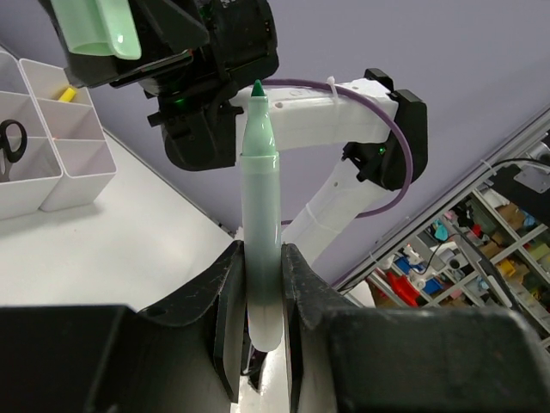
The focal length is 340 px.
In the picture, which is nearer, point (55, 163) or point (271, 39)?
point (271, 39)

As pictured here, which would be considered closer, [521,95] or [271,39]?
[271,39]

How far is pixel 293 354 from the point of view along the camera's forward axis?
31 millimetres

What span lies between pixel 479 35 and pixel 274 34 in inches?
22.67

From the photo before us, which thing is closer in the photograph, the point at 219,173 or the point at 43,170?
the point at 43,170

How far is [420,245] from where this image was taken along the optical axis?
0.870 metres

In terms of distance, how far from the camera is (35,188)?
0.395 metres

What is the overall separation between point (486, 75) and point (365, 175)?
46.1cm

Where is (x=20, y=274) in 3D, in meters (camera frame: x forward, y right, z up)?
(0.367, -0.284, -0.070)

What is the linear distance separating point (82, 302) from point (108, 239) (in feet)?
0.403

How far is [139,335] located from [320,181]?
0.770 metres

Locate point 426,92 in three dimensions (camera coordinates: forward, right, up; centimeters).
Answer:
(68.7, 30.7, 24.5)

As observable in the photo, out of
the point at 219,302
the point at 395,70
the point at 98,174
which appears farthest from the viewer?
the point at 395,70

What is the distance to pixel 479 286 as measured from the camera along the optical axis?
3.719 m

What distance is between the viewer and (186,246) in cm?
63.2

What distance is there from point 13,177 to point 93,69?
336 millimetres

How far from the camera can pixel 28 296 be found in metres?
0.358

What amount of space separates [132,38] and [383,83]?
0.339m

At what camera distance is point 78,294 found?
0.402m

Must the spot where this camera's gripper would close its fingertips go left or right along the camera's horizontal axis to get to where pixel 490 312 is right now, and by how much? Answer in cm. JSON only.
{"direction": "right", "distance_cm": 2.8}

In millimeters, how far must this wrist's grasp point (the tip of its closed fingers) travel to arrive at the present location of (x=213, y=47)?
187

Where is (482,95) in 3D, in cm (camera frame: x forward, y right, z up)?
(68.6, 42.2, 23.9)

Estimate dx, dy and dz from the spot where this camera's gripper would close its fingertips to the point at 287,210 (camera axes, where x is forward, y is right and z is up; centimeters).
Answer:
(67.1, 3.0, 1.9)

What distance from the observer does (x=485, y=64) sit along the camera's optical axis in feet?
2.174

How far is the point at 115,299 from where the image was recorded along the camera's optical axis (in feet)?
1.430

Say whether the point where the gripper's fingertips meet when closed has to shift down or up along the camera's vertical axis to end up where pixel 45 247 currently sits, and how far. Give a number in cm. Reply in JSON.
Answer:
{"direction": "down", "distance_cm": 2.8}

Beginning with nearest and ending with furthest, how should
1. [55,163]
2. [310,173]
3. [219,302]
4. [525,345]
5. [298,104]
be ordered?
[525,345] → [219,302] → [298,104] → [55,163] → [310,173]
